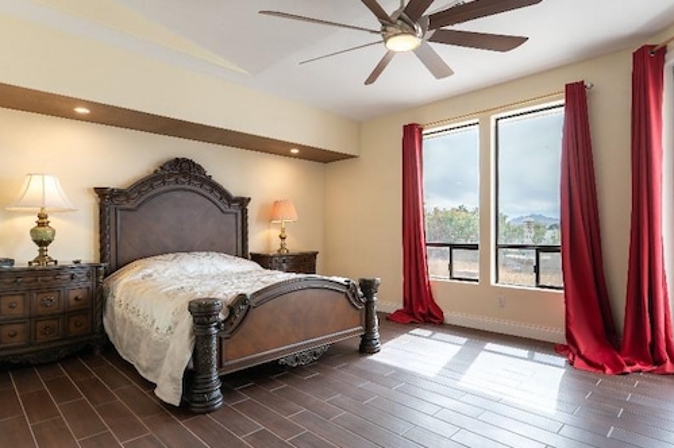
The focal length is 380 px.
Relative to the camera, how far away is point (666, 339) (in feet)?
9.59

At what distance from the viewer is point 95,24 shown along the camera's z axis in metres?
3.19

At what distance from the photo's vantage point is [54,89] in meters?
3.20

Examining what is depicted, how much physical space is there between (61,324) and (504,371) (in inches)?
146

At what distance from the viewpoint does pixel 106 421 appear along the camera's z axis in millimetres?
2302

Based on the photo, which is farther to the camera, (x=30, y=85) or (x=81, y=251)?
(x=81, y=251)

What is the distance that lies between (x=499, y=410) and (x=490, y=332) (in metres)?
1.94

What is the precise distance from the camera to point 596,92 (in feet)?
11.5

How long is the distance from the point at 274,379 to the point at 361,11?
2.81m

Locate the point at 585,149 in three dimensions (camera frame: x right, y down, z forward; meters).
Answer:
(2.29, -0.69, 3.44)

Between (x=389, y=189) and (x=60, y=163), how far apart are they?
12.0 feet

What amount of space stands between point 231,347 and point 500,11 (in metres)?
2.63

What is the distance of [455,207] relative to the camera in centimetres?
475

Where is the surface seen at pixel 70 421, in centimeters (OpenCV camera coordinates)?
(-156, 117, 231)

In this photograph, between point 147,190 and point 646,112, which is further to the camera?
point 147,190

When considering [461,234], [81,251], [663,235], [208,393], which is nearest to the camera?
[208,393]

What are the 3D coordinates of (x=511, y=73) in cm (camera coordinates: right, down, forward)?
(179, -153, 388)

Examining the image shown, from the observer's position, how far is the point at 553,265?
386cm

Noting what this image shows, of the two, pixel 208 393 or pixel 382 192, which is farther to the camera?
pixel 382 192

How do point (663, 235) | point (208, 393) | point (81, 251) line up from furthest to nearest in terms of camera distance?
point (81, 251)
point (663, 235)
point (208, 393)

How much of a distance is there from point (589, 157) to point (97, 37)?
4414 millimetres

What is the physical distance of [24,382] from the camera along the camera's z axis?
115 inches

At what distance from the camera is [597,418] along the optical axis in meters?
2.19
